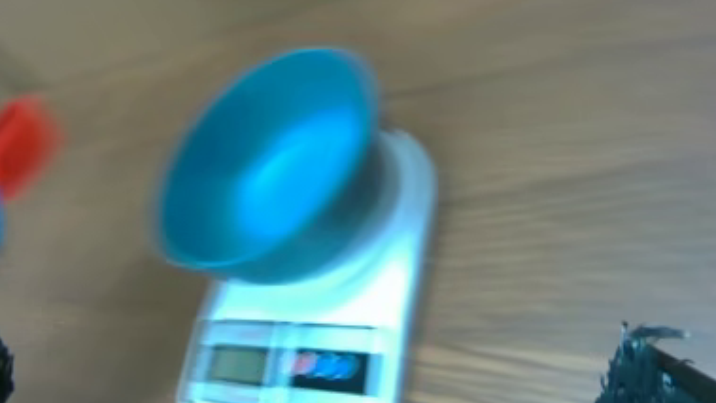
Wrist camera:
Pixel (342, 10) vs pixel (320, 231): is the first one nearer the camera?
No.
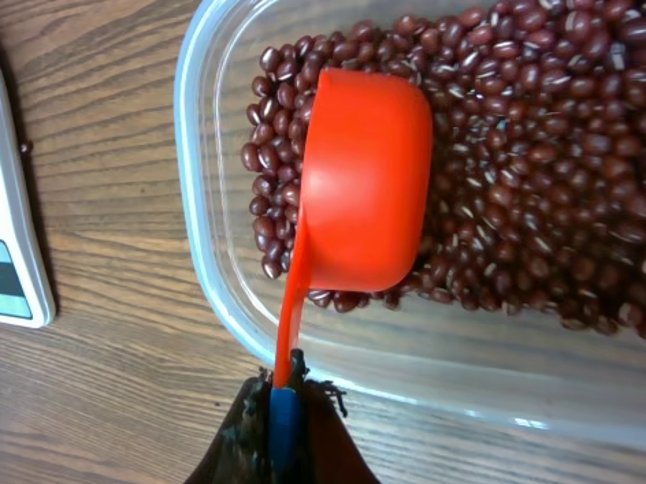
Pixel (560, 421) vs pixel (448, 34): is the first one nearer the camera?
Yes.
